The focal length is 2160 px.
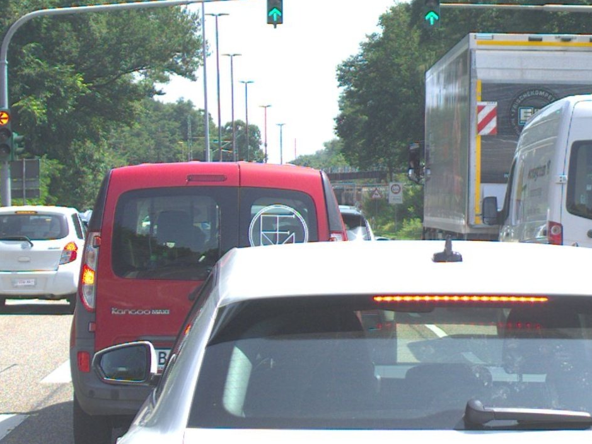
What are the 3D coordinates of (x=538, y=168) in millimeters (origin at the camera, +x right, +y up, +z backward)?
(2704, 599, -24043)

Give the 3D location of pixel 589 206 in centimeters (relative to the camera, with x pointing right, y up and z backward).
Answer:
(285, 15, -2100)

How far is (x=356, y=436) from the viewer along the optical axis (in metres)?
4.52

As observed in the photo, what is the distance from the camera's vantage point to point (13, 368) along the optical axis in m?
20.1

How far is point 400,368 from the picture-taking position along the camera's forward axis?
4.91 meters

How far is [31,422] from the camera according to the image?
15.1 meters

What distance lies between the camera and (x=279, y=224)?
12675 millimetres

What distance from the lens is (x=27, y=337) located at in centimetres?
2488

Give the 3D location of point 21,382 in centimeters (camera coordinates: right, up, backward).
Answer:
(-237, -138, -1866)

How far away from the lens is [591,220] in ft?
68.1

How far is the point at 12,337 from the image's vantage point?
24867 millimetres

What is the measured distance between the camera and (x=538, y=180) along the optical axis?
24.1m
